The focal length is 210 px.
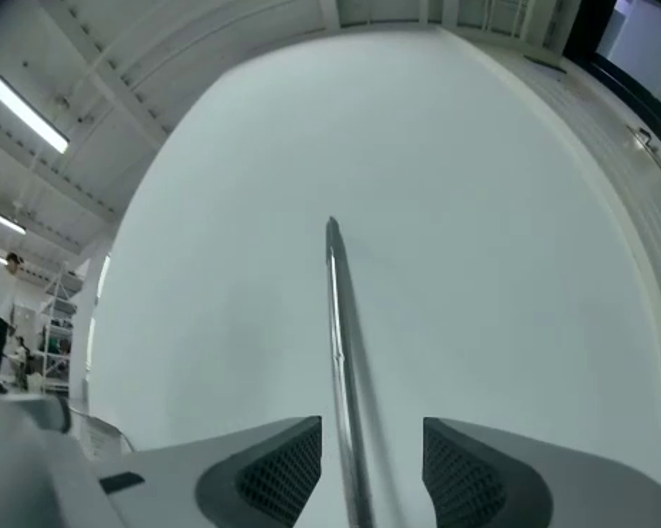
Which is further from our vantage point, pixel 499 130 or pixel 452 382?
pixel 499 130

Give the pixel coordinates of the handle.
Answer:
(341, 396)

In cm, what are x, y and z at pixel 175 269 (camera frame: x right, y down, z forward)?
(-34.0, 0.2, 44.4)

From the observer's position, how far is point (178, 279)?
1.402ft

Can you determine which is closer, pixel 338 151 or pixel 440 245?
pixel 440 245

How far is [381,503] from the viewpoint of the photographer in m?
0.17

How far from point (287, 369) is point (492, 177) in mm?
496

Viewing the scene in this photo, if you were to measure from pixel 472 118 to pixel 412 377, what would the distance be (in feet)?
2.02

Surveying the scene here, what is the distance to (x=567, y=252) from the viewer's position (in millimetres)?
240

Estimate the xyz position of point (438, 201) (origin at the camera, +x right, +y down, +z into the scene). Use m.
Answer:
(0.179, -0.113, 0.340)

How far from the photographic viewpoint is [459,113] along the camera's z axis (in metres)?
0.46

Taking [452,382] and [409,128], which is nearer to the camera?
[452,382]

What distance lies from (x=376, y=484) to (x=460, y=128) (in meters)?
0.71

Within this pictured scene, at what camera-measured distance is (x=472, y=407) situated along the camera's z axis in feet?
0.64

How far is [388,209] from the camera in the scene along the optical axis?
35.4 cm

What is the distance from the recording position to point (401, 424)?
21.4cm

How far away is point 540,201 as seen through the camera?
11.62 inches

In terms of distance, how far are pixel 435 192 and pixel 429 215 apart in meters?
0.06
